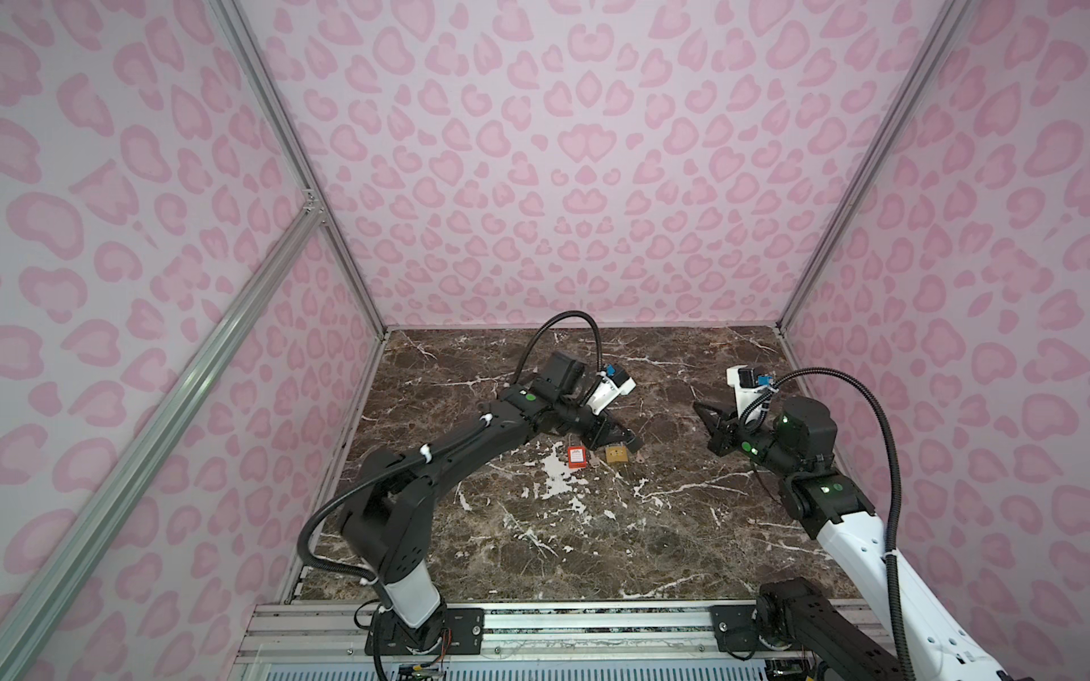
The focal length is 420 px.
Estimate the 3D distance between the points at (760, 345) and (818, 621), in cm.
75.0
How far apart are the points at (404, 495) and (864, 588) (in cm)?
52.9
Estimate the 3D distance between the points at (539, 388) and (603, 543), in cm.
38.1
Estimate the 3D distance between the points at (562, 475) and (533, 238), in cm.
57.6
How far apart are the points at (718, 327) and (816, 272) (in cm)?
27.7
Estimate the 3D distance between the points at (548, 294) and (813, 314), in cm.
72.3
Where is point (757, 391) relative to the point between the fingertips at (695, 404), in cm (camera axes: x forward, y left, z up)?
-11.5, -5.7, 3.0
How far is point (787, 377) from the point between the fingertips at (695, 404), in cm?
17.2
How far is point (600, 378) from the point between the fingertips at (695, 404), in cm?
18.4
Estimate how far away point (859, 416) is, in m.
0.986
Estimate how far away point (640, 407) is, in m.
1.056
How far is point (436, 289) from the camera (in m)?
1.165
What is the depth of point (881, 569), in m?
0.470
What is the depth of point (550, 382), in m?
0.669
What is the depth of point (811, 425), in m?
0.550
